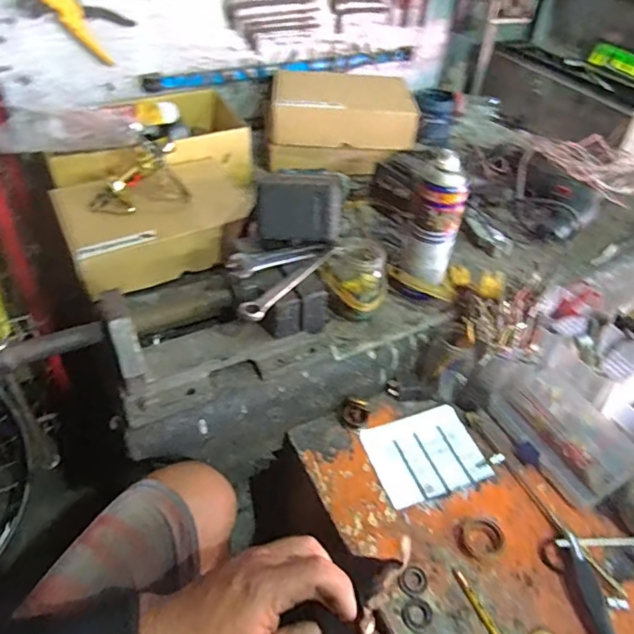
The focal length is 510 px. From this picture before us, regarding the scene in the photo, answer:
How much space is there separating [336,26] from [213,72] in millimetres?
288

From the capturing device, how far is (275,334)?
0.64 metres

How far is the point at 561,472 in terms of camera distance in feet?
2.09

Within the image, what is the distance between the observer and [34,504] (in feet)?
3.52

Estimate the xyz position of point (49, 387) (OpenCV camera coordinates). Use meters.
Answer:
(-0.580, 0.147, 1.148)

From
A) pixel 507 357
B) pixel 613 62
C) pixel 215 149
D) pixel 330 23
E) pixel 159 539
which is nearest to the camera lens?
pixel 159 539

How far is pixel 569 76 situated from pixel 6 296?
1347 millimetres

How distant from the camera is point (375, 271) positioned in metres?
0.67

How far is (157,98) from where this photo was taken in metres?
0.97

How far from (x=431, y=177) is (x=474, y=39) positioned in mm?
911

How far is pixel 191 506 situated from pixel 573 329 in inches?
22.33

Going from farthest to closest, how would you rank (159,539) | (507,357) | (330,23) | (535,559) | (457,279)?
(330,23) → (457,279) → (507,357) → (535,559) → (159,539)

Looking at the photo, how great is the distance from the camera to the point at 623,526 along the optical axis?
23.74 inches

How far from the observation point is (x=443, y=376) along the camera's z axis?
2.292 feet

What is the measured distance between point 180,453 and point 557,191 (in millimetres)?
770

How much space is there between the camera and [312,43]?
3.468 feet

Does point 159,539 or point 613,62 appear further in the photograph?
point 613,62

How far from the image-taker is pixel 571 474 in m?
0.63

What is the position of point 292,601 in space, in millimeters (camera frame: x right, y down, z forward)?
(-16, 198, 376)

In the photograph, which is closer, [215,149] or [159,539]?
[159,539]

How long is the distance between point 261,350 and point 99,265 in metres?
0.25

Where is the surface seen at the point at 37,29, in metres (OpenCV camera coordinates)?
(-0.463, -0.481, 0.831)

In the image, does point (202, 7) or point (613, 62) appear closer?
point (202, 7)
